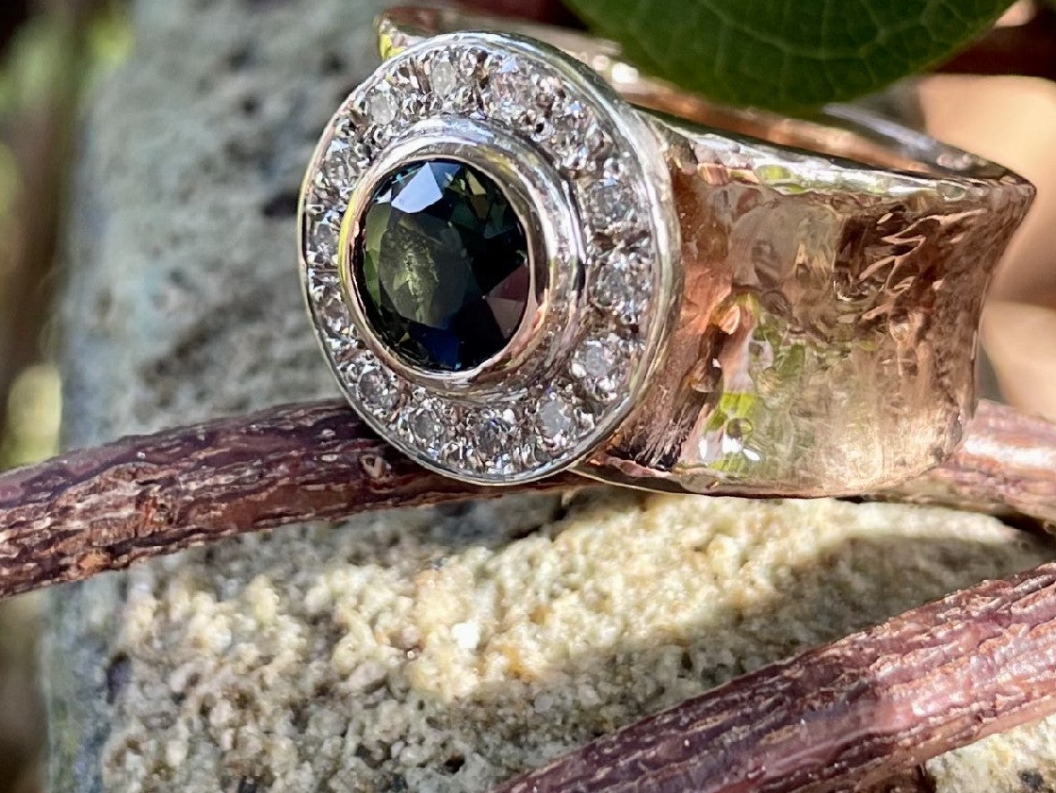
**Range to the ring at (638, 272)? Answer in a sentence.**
The camera depth at the ring at (638, 272) is 63 millimeters.

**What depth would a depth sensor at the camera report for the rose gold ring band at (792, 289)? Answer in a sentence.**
The z-distance from the camera to the rose gold ring band at (792, 289) is 66 millimeters.

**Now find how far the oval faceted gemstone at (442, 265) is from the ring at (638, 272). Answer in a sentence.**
The distance from the ring at (638, 272) to the oval faceted gemstone at (442, 265) is 5 millimeters.

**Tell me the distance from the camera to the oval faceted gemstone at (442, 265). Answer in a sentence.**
The camera depth at the oval faceted gemstone at (442, 265) is 63 millimeters.

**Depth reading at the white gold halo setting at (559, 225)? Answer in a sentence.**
The white gold halo setting at (559, 225) sits 62 millimeters from the camera.

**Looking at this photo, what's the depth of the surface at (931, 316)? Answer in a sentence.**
The range from the camera to the surface at (931, 316) is 69 millimeters.

